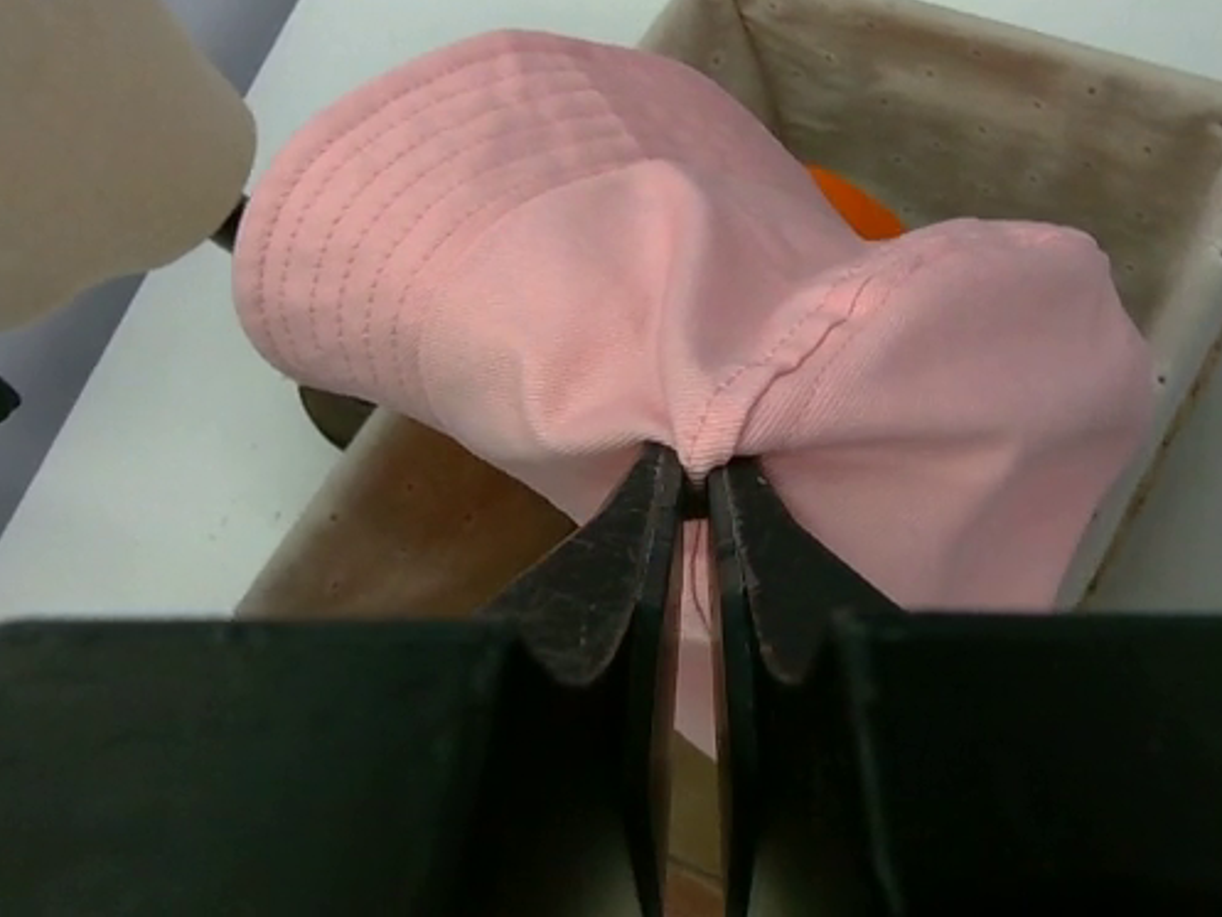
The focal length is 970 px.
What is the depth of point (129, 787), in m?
0.03
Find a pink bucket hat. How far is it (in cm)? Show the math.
Position in the image: (537, 242)
Opposite edges: (287, 147), (1102, 492)
Size in pixels = √((1102 - 287)² + (492 - 147)²) = 885 px
True size ≈ 16.8 cm
Distance = focal length × true size / size in pixels = 970 × 16.8 / 885 = 18.4 cm
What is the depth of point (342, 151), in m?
0.19
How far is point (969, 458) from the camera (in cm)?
15.3
